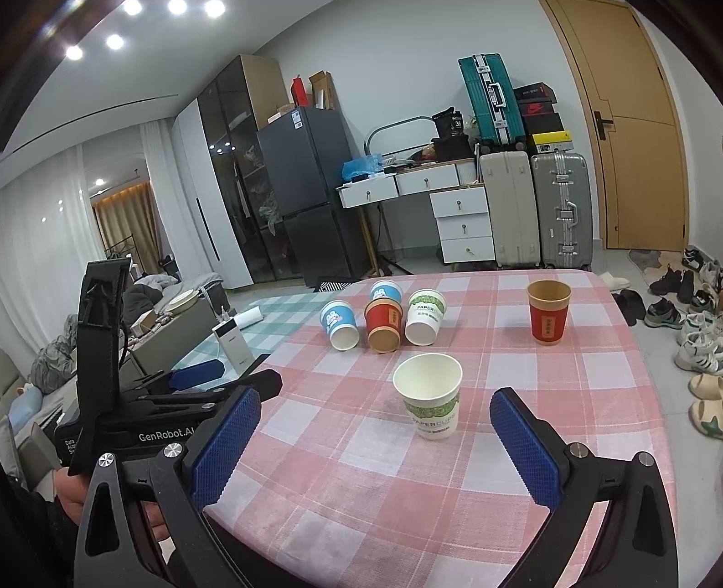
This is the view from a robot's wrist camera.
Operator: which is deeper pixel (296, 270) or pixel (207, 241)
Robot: pixel (207, 241)
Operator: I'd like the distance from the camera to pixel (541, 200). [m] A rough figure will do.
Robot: 1.4 meters
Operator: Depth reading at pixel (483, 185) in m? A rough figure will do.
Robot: 1.6 meters
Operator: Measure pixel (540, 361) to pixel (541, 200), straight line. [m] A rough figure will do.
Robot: 1.5 meters
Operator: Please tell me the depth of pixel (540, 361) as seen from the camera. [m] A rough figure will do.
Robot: 0.4 meters
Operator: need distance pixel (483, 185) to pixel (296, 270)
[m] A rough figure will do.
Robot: 2.0 meters
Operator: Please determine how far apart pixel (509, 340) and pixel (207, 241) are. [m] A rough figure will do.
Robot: 3.8 meters
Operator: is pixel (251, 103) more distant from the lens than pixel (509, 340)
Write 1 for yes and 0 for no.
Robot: 1
